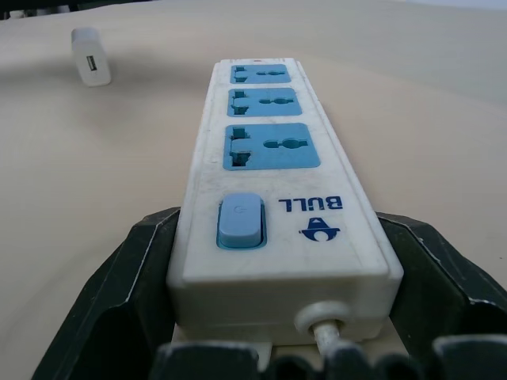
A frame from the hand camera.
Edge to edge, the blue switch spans 0.5 inches.
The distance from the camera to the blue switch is 3.0 inches.
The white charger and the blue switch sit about 10.2 inches from each other.
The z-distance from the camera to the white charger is 10.5 inches.
